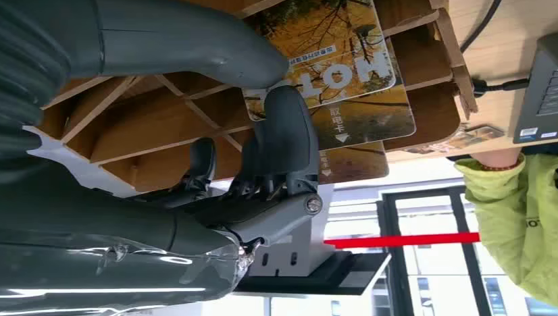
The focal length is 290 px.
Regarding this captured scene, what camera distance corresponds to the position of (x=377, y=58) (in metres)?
0.122

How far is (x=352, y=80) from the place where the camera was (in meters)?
0.126

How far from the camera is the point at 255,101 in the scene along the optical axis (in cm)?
13.9

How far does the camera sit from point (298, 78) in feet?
0.439

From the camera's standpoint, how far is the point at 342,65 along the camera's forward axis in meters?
0.127

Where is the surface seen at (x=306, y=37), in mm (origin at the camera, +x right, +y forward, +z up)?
(12, 132, 54)

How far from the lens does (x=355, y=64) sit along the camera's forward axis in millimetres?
125

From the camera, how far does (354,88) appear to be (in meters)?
0.125

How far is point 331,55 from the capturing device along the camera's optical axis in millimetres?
128

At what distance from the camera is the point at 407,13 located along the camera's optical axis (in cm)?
12.1
